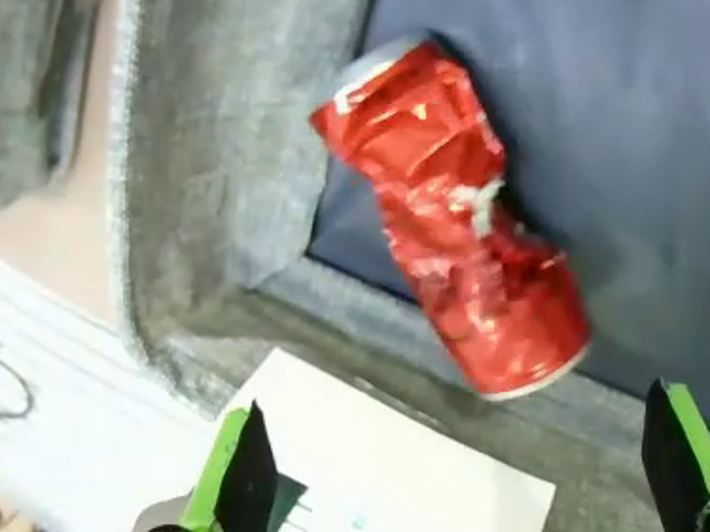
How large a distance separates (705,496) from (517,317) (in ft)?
0.428

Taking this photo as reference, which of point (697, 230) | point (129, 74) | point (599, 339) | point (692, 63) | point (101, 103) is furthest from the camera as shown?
point (101, 103)

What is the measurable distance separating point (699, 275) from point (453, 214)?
0.107 meters

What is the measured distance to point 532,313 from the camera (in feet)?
0.741

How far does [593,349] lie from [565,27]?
0.131 metres

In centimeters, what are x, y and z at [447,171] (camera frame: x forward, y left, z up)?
(22.0, -3.0, 3.0)

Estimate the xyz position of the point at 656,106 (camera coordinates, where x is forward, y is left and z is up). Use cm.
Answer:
(22.7, -10.7, 5.7)

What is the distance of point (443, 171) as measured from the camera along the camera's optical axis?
0.220m

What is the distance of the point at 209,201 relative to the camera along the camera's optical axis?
0.906ft

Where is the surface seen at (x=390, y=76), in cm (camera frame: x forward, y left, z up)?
(21.8, -1.1, 6.1)

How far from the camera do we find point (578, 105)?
0.777ft

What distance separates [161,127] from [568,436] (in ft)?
0.661

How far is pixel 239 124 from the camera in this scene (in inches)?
10.20

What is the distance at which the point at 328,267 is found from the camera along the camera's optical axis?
302 millimetres

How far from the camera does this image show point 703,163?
0.229 meters

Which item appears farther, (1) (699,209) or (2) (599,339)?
(2) (599,339)

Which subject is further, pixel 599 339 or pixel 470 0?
pixel 599 339

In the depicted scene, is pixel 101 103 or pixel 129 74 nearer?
pixel 129 74

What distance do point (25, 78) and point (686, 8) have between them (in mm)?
266

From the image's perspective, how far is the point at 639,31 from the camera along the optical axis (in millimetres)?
218

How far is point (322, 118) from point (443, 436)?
0.132 meters

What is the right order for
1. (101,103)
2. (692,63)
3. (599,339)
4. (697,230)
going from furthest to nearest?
(101,103) → (599,339) → (697,230) → (692,63)

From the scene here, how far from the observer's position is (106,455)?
64.7 centimetres
